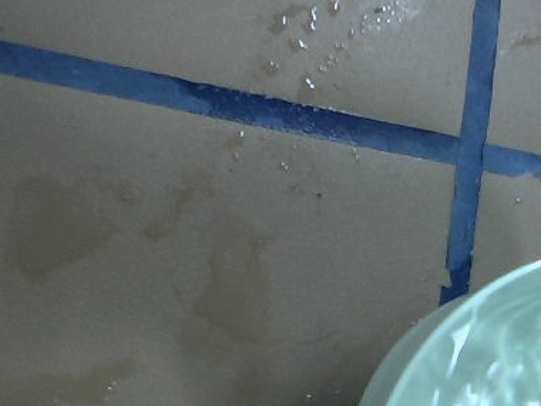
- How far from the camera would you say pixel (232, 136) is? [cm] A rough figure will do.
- 21 cm.
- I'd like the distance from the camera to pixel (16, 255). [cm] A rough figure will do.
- 20 cm.
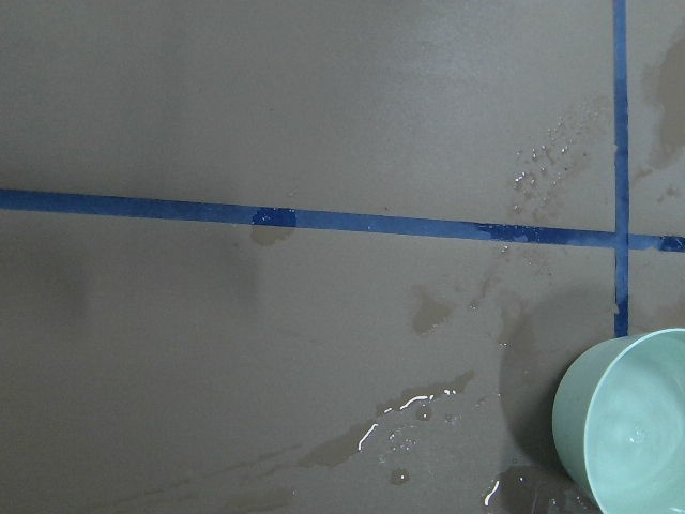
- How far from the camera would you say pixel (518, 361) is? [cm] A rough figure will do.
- 30 cm.
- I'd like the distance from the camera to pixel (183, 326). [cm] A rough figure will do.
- 26 cm.
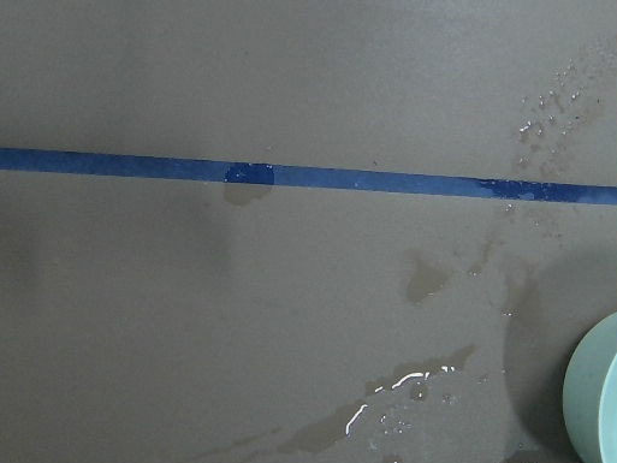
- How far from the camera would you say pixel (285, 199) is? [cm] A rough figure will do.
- 27 cm.
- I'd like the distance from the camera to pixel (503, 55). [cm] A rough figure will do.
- 30 cm.
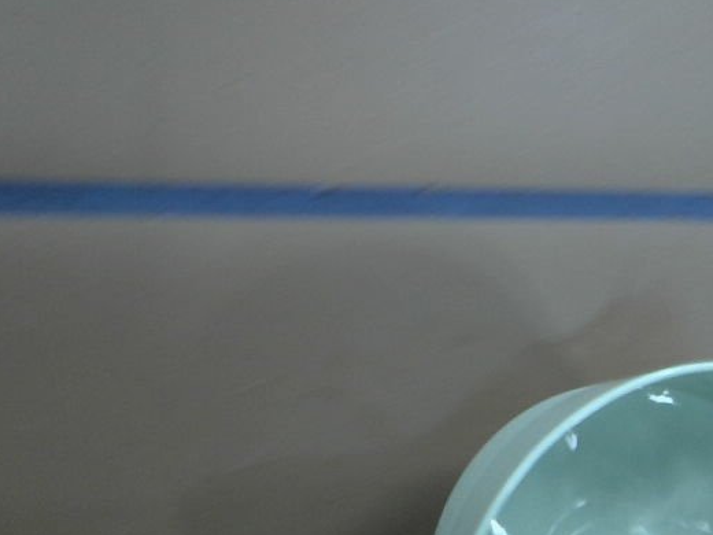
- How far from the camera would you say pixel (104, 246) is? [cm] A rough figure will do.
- 19 cm.
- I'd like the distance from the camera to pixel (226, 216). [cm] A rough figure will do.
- 19 cm.
